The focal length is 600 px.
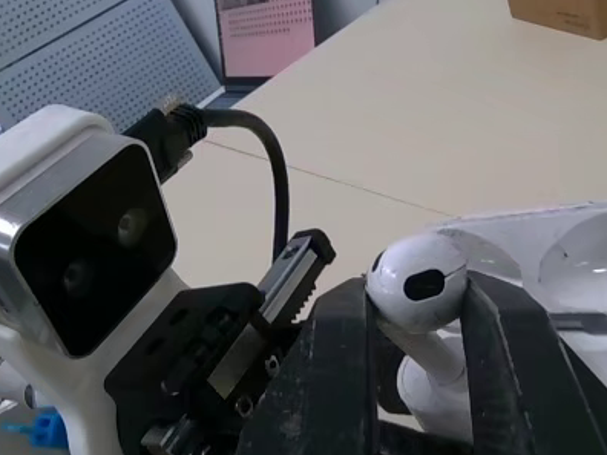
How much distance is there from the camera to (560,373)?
0.067 meters

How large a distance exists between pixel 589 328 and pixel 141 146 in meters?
0.108

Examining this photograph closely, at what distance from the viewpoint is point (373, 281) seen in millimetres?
95

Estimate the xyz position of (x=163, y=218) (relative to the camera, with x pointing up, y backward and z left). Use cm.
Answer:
(0.2, -16.0, 3.6)

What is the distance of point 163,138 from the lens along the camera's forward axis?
0.553ft

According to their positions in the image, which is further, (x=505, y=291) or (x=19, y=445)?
(x=19, y=445)

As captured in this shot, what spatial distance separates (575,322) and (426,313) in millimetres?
31

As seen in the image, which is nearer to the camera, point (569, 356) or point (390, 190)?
point (569, 356)

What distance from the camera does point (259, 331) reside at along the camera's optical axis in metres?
0.166

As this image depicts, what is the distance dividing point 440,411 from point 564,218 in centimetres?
4.1

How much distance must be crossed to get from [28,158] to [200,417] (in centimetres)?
7.1

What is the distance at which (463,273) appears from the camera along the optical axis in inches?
3.60

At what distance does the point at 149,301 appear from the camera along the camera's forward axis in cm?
16.8

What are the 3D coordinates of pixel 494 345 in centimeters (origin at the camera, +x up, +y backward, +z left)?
(-1.5, -7.5, -2.5)

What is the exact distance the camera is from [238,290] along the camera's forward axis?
0.168 meters

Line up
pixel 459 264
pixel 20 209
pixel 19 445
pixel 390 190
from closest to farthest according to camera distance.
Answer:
1. pixel 459 264
2. pixel 20 209
3. pixel 19 445
4. pixel 390 190

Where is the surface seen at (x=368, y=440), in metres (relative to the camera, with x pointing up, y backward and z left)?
(-0.022, -0.062, -0.007)

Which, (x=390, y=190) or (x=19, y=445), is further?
(x=390, y=190)

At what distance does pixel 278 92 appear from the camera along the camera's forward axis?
2.401 ft

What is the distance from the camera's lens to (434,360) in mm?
101

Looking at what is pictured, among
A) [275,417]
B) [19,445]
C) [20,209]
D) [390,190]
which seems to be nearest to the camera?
[275,417]

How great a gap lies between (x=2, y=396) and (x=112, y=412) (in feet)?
0.243

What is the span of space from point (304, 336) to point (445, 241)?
3.0 cm
